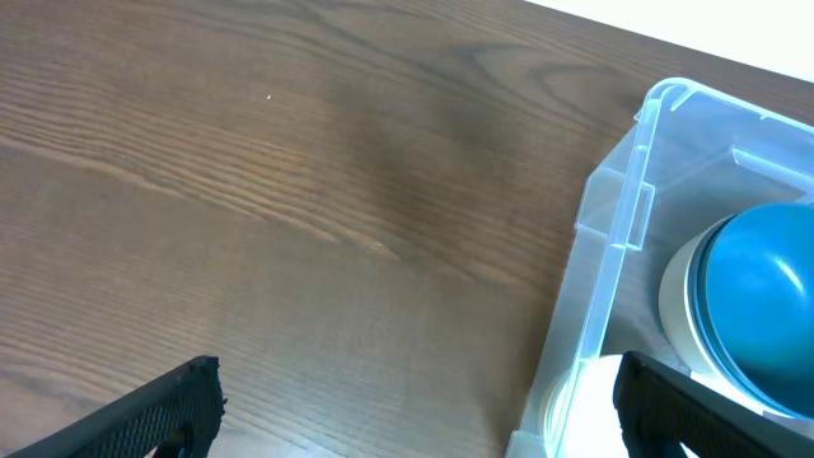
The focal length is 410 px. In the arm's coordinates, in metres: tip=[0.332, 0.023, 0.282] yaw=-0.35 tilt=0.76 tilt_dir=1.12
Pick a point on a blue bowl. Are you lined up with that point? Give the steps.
Blue bowl: at (753, 300)
Where the gripper would land if lowered vertically: (376, 361)
Offset right in the image ≈ 0.343 m
Offset up in the image ≈ 0.055 m
Image right, in the arm's axes = (cos(yaw), sin(yaw)) = (cos(-0.35), sin(-0.35)) = (0.939, -0.343)
Image up, in the arm's axes = (-sin(yaw), cos(yaw)) = (0.343, 0.939)
Move = offset right × image right + offset up × image up = 0.343 × (0.939, -0.343) + 0.055 × (0.343, 0.939) = (0.341, -0.066) m
New position = tip + move = (0.332, 0.023) + (0.341, -0.066) = (0.673, -0.043) m
Length of the move = √(0.341² + (-0.066)²) = 0.347 m
Lined up (within 0.02 m)? 0.347 ≥ 0.02, so no
